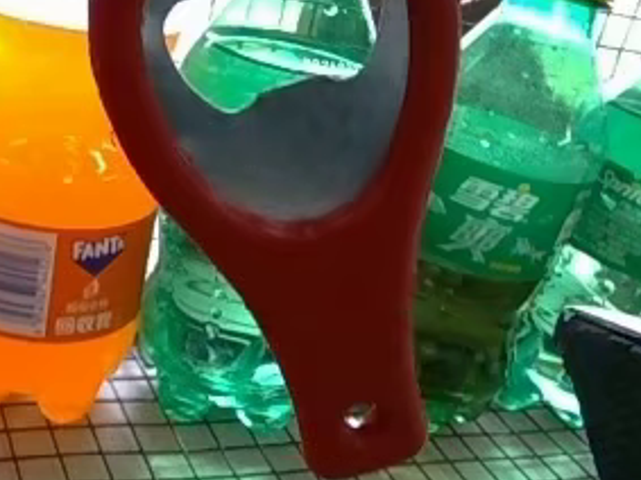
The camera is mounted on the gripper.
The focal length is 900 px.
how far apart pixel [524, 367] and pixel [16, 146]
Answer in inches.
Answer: They're about 8.0 in apart.
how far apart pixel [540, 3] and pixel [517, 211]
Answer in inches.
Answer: They're about 2.4 in apart.
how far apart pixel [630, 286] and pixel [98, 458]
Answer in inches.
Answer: They're about 7.1 in apart.
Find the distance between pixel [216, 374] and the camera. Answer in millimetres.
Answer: Its depth is about 266 mm.
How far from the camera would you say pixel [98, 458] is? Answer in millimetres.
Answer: About 248 mm.
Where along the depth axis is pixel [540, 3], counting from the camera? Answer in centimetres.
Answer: It's roughly 27.7 cm from the lens.
